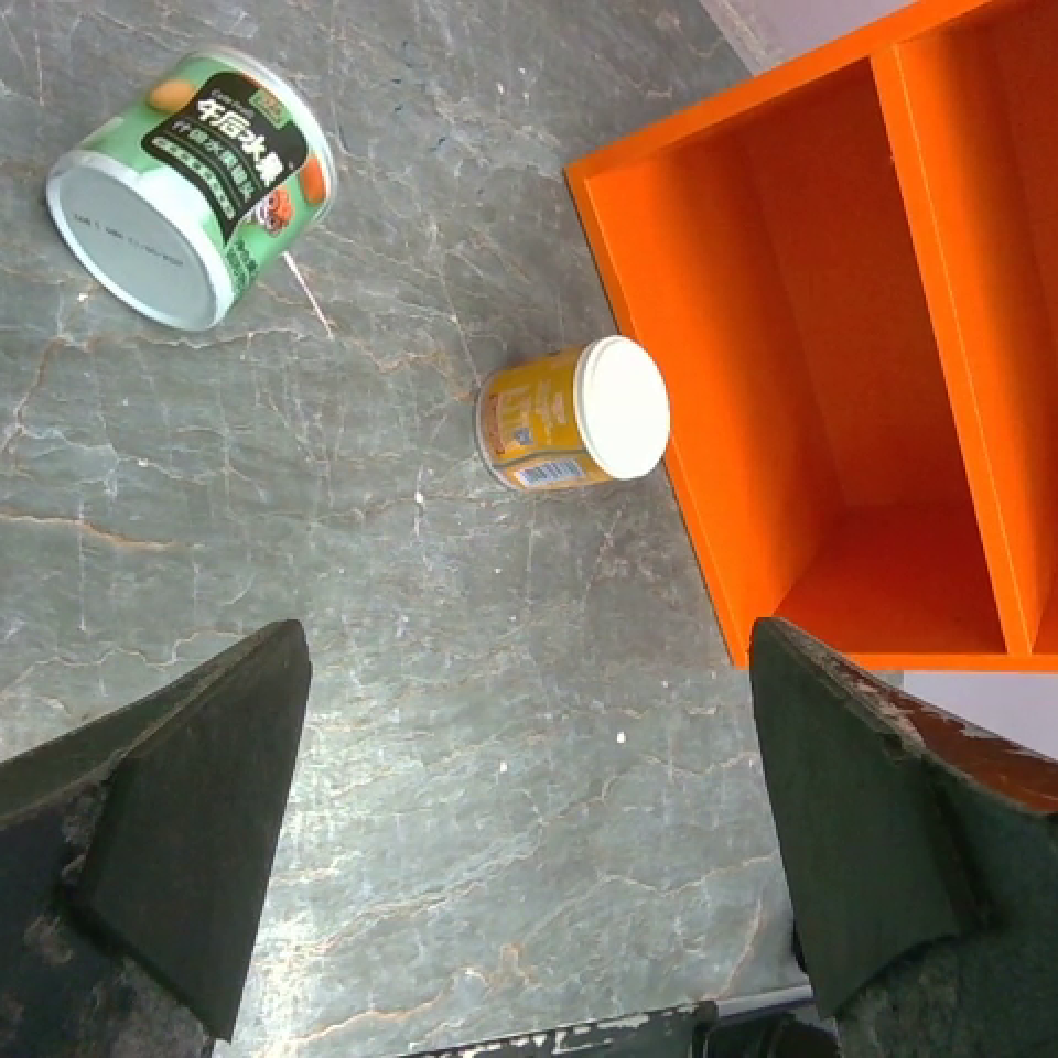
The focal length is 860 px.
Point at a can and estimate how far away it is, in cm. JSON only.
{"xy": [199, 186], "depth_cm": 25.6}
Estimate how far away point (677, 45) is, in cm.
61.9
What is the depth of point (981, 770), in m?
0.081
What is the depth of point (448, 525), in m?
0.409
